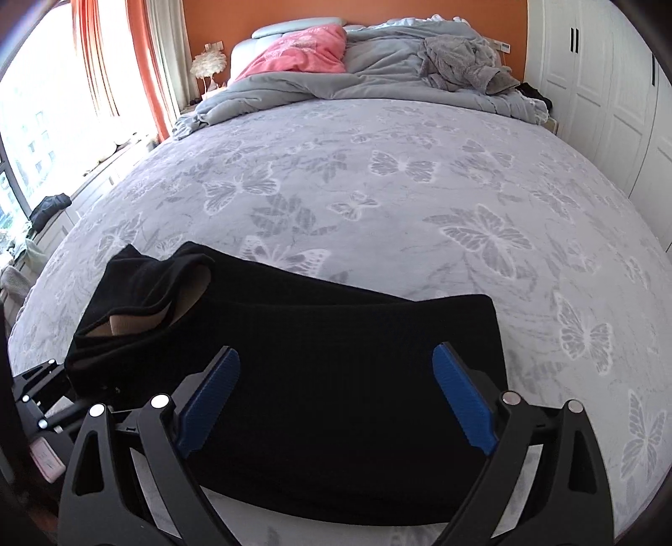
Does the gap between the lens and point (255,141) exceed 700 mm?
Nope
Range to point (469,400), in millimeters? A rough figure will do. Reply in plain English.
71 mm.
Looking at this photo, is point (403,61) or point (351,449) farther from where the picture was taken? Reply in plain English.
The more distant is point (403,61).
